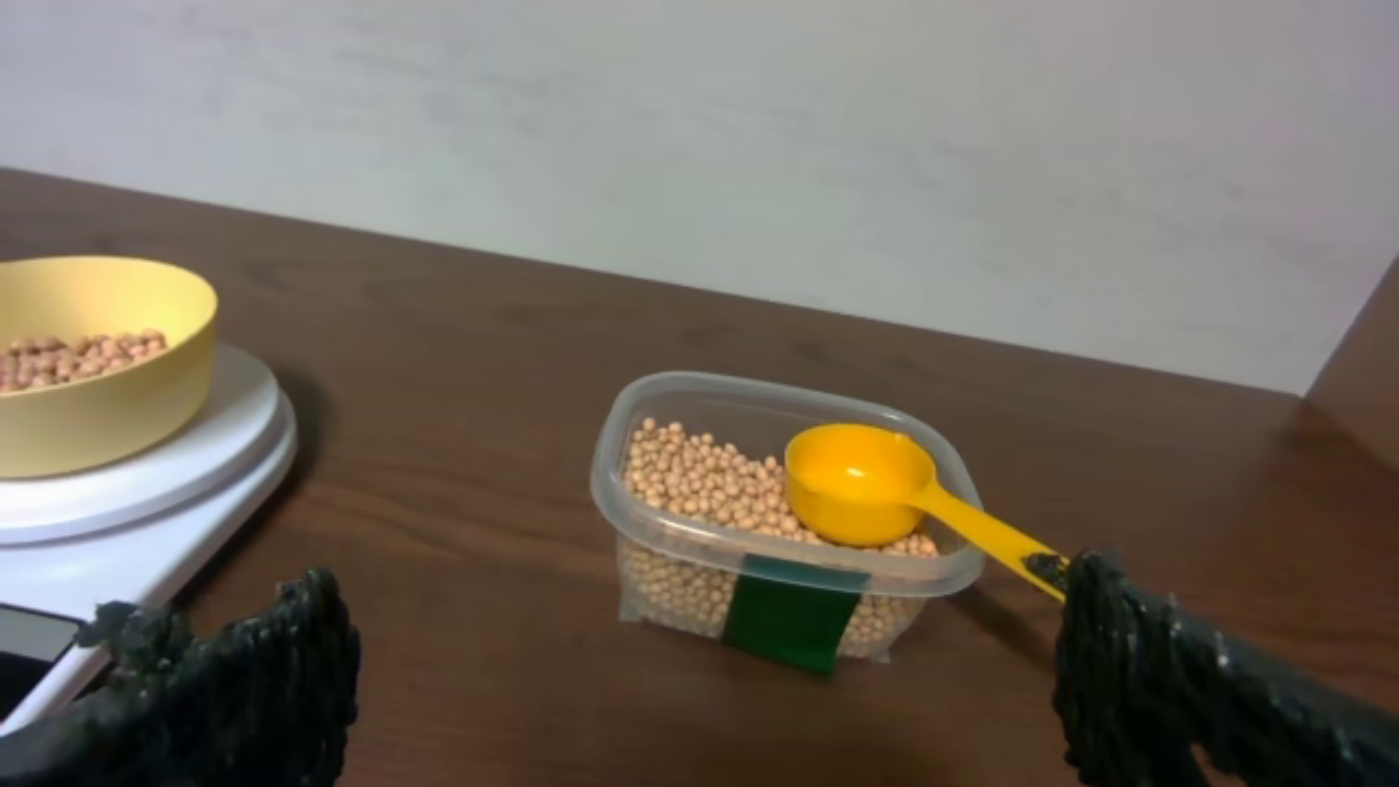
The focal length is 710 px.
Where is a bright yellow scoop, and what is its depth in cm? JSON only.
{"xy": [862, 473], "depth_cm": 32.5}
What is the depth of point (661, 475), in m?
0.30
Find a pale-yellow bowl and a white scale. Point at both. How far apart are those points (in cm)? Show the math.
Pale-yellow bowl: at (75, 425), depth ≈ 25.1 cm
White scale: at (114, 527), depth ≈ 27.2 cm
Offset across the image ≈ 4.1 cm
Depth offset = 27.2 - 25.1 = 2.1 cm
Straight-line distance = √(offset across the image² + depth offset²) = √(4.1² + 2.1²) = 4.6 cm
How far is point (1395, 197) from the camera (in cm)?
55.6
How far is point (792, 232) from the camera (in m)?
0.59
